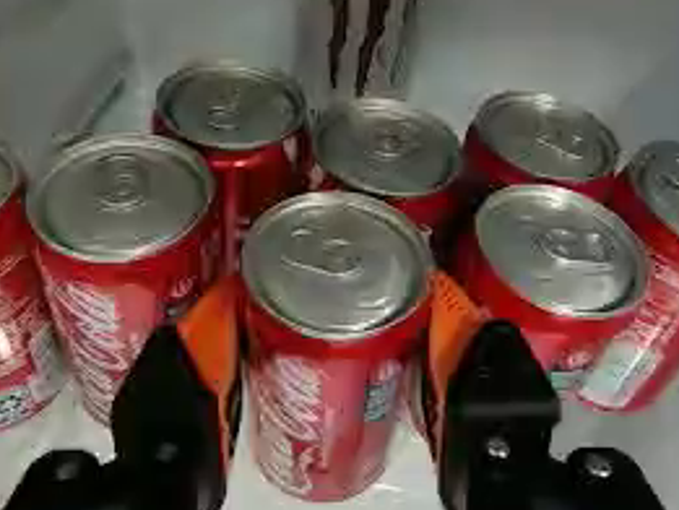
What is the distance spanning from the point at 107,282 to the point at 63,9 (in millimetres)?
193

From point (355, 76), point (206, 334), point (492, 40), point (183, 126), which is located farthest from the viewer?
point (492, 40)

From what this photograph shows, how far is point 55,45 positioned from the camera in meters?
0.29

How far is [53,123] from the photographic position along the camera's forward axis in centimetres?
30.8

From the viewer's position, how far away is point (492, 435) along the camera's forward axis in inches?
5.23

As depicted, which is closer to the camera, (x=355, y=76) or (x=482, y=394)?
(x=482, y=394)

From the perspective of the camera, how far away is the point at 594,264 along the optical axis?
19.0 centimetres

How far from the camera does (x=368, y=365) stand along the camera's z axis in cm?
16.5

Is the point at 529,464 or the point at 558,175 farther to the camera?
the point at 558,175

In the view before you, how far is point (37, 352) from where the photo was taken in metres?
0.21

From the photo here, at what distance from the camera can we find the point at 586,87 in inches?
14.41

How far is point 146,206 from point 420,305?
0.08 m

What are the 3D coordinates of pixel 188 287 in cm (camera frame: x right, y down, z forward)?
(-4.5, 0.9, 18.5)

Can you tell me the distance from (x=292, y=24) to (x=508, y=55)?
0.419 feet

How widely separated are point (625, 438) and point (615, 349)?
2.07 inches

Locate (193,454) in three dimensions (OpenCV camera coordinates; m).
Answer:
(-0.029, 0.040, 0.129)

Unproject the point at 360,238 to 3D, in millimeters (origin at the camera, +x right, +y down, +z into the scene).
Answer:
(6, -5, 175)

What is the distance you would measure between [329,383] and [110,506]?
6.3 centimetres

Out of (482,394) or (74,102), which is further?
(74,102)

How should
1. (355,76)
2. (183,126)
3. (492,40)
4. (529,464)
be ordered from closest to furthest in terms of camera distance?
(529,464)
(183,126)
(355,76)
(492,40)

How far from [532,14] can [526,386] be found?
268mm

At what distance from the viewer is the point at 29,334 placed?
202 millimetres

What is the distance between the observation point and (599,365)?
10.04 inches
